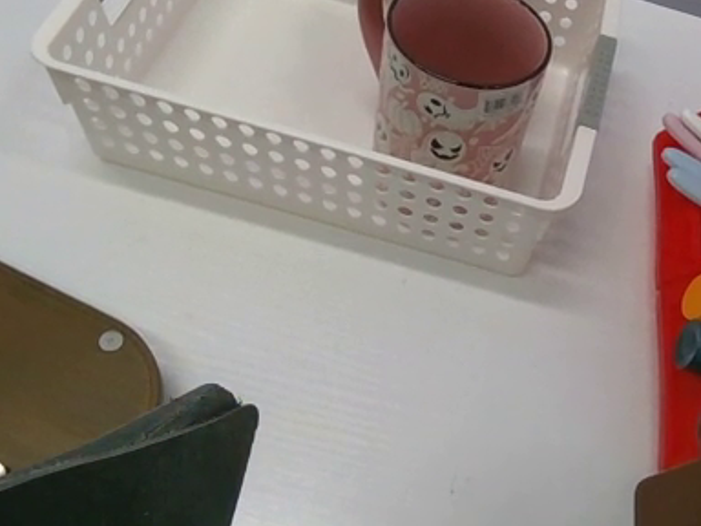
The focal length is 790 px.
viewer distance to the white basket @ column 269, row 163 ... 44.8 centimetres
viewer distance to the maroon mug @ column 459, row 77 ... 38.6 centimetres
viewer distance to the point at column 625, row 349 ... 44.0 centimetres
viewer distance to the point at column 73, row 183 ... 49.7 centimetres
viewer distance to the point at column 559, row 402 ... 42.1 centimetres
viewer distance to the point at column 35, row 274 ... 46.3 centimetres
